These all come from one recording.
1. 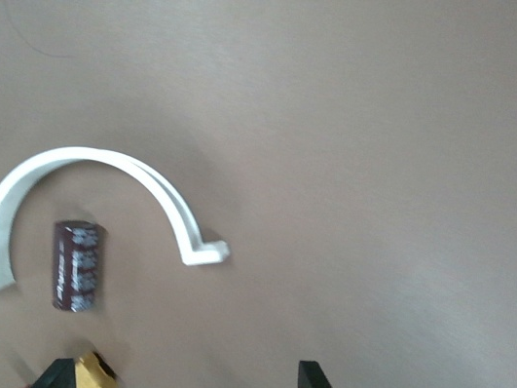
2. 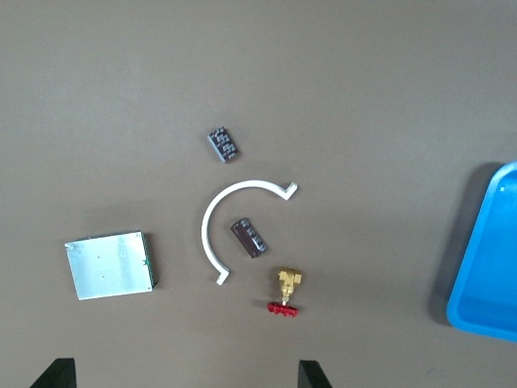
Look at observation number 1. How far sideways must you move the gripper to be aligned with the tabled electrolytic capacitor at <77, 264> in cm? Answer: 8.1 cm left to line up with the tabled electrolytic capacitor at <77, 264>.
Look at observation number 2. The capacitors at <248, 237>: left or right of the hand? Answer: Right, no doubt.
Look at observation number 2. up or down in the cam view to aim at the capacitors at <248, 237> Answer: Up, in its own frame.
